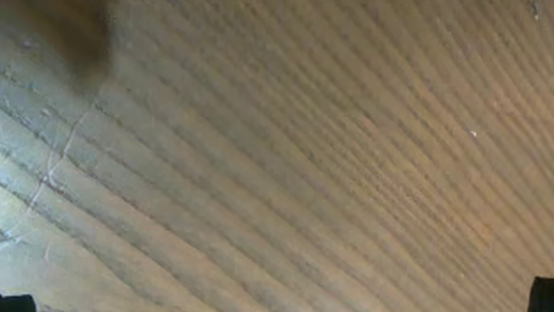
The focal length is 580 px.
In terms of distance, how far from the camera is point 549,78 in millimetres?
175

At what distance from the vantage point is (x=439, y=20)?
0.494 feet

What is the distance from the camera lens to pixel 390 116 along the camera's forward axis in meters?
0.161

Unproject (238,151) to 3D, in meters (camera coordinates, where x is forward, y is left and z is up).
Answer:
(0.149, 0.010, 0.001)

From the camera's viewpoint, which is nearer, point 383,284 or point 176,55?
point 176,55

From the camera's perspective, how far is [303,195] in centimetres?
16.4

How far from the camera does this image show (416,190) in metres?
0.179

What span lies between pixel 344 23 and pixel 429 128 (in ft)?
0.149

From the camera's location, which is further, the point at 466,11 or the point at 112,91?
the point at 466,11

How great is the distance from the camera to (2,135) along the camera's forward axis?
0.126 metres

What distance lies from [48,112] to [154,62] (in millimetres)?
26

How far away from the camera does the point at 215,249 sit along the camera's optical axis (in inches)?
6.41

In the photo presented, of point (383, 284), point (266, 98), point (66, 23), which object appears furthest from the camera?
point (383, 284)

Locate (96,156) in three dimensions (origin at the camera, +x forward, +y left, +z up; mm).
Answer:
(136, 43, 0)

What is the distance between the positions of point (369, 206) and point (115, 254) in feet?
0.242

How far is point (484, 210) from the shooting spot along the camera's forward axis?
194 millimetres

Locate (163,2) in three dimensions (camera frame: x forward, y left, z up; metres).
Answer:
(0.123, 0.025, 0.034)

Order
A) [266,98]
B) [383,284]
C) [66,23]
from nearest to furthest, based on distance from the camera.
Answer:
[66,23], [266,98], [383,284]

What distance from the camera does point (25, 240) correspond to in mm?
141

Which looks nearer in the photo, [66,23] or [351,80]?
[66,23]

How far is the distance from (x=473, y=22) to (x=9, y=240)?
0.432 ft

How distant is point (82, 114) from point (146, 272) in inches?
1.99

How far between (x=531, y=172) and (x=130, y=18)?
14.1 centimetres
